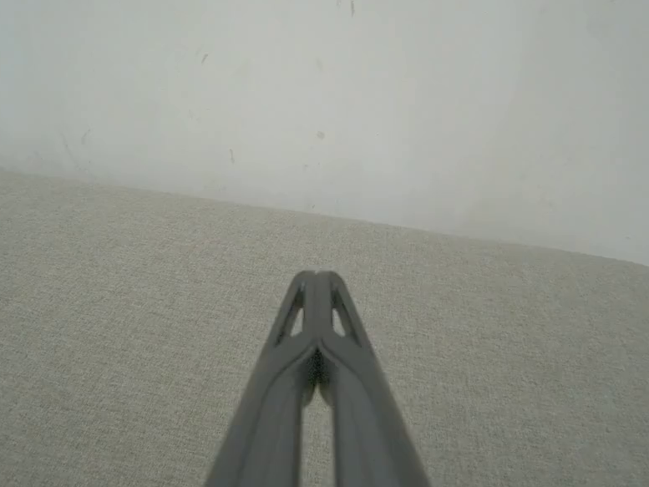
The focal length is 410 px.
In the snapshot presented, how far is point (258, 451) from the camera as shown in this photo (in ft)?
0.198

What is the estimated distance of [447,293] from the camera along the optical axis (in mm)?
350

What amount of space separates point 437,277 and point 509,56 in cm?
27.7

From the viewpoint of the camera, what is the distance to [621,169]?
1.661 ft

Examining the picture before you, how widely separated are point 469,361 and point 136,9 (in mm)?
545

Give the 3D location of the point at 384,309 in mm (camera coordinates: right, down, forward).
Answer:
(48, 52, 325)

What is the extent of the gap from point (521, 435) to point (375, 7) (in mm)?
441

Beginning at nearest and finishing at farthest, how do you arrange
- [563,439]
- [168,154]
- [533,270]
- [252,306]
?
1. [563,439]
2. [252,306]
3. [533,270]
4. [168,154]

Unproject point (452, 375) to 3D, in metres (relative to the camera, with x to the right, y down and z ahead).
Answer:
(0.086, 0.089, 0.273)

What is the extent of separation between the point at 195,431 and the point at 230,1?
46.8cm

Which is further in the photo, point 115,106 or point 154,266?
point 115,106

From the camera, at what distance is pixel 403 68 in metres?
0.492

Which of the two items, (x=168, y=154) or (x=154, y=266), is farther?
(x=168, y=154)

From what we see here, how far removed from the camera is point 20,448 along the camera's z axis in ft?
0.682

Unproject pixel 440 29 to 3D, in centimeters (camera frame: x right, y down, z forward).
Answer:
(12.8, -23.7, 46.3)

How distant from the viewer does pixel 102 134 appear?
61.6 cm

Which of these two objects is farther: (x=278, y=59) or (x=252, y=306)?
(x=278, y=59)

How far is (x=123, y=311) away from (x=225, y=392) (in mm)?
107

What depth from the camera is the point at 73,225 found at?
394 mm

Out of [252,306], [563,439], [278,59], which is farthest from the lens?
[278,59]

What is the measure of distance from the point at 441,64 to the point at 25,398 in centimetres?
49.6

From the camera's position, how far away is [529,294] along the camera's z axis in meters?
0.359

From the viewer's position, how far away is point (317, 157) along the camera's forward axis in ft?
1.883
